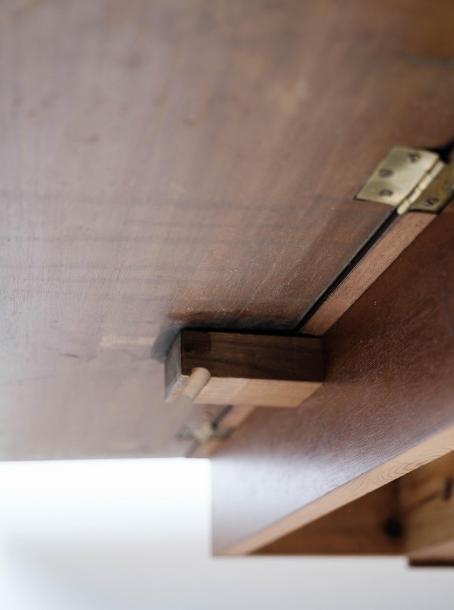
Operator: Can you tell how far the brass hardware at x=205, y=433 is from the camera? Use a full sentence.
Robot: The brass hardware at x=205, y=433 appears at a camera distance of 97.0 cm.
